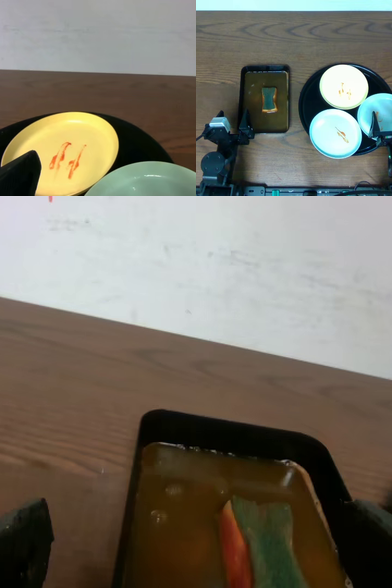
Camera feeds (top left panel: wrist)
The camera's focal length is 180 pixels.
Query: Give the sideways, vertical and forward/back distances from the fingertips to the mint plate seen at (153, 182). (in centimeters) Return JSON. Use signs: + is left and down and forward.
Result: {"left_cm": -4.4, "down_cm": 14.2, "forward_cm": 10.5}
Query: Compute the lateral displacement of the yellow plate seen at (61, 149) from the center of the fingertips. (in centimeters) Return JSON. Positive means left.
Result: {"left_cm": 10.7}
Query: Along the direction of approach, how far does the yellow plate seen at (61, 149) lie ahead of the tips? (in centimeters) Return JSON.
Result: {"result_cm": 16.9}
